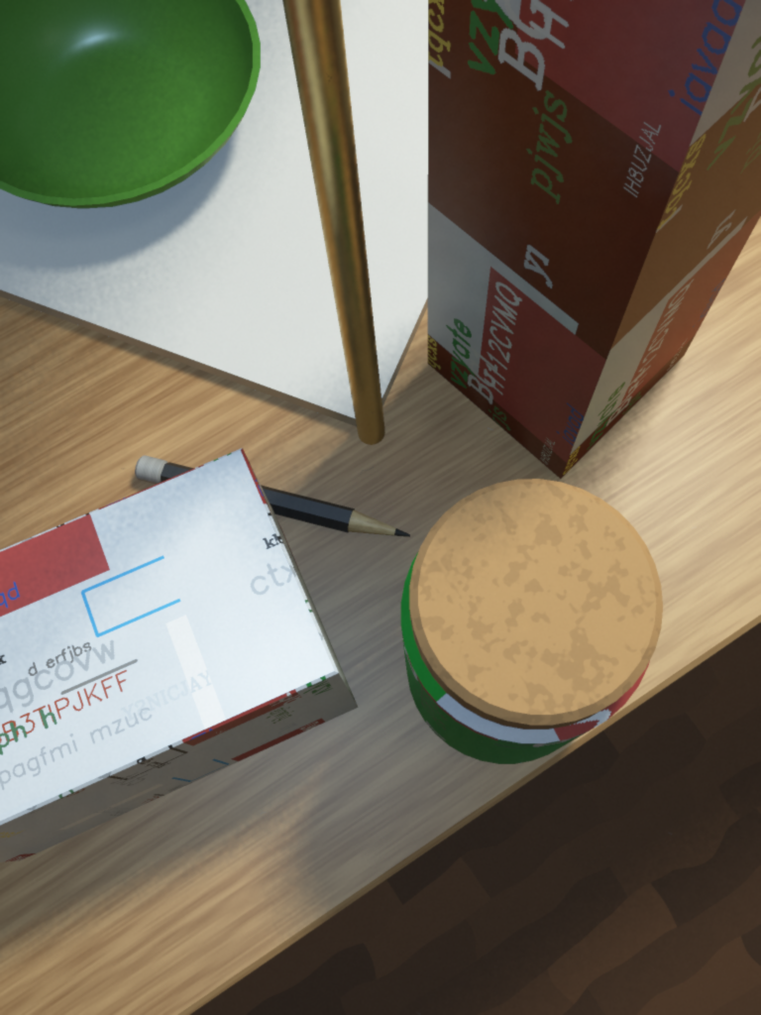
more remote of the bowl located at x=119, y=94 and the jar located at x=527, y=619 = The bowl
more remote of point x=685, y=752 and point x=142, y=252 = Point x=685, y=752
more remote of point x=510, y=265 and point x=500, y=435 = Point x=500, y=435
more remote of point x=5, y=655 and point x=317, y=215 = Point x=317, y=215
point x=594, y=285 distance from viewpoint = 22.8 cm
